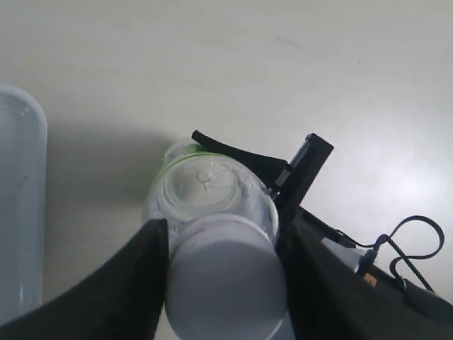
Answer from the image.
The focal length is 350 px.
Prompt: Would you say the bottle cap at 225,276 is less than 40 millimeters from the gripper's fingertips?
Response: Yes

